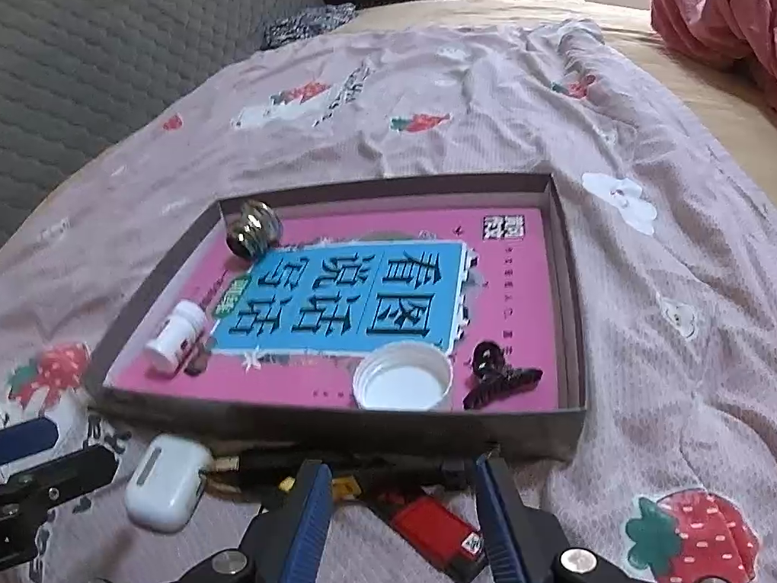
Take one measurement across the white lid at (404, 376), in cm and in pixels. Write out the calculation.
Physical span ≈ 5.0 cm
Endpoints: (353, 376), (452, 376)
Span in the image = 452 - 353 = 99 px
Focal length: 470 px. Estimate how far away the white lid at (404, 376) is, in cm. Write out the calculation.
Depth = focal length * physical span / span in the image = 470 * 5.0 / 99 = 23.7 cm
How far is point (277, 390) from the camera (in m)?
0.262
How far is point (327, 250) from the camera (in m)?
0.354
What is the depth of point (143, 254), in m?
0.402
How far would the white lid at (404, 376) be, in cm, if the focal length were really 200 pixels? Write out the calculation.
Depth = focal length * physical span / span in the image = 200 * 5.0 / 99 = 10.1 cm
